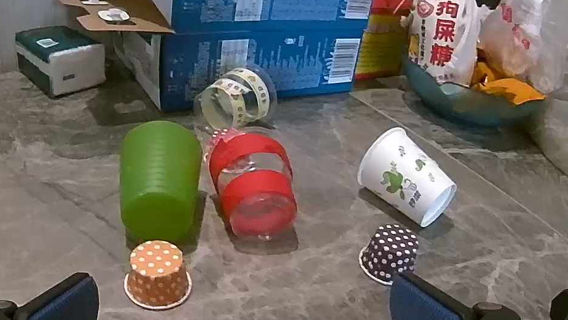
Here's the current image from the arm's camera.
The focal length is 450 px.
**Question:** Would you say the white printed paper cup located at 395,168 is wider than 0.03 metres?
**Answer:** Yes.

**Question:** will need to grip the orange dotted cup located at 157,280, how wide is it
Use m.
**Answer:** 0.042 metres.

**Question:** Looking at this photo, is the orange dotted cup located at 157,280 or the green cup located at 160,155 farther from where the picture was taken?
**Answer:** The green cup.

